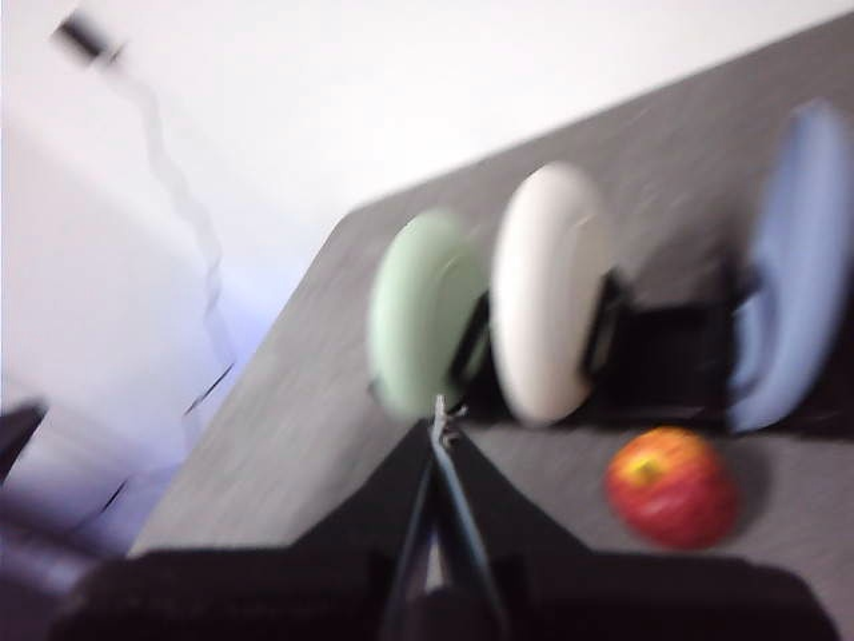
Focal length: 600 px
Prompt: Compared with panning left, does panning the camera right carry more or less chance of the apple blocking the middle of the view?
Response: more

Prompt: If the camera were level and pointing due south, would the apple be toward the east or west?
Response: west

